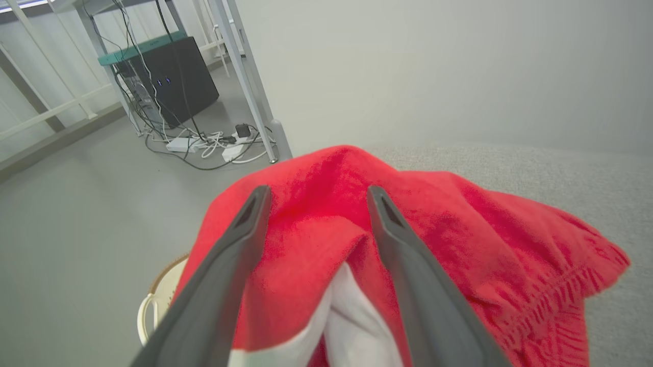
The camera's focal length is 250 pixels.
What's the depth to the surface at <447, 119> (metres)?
0.575
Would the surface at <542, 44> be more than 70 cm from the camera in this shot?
Nope
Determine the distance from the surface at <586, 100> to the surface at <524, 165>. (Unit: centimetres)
31.4
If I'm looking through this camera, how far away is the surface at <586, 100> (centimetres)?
43.0
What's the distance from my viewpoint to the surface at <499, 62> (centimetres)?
46.0
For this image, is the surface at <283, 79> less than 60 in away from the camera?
Yep
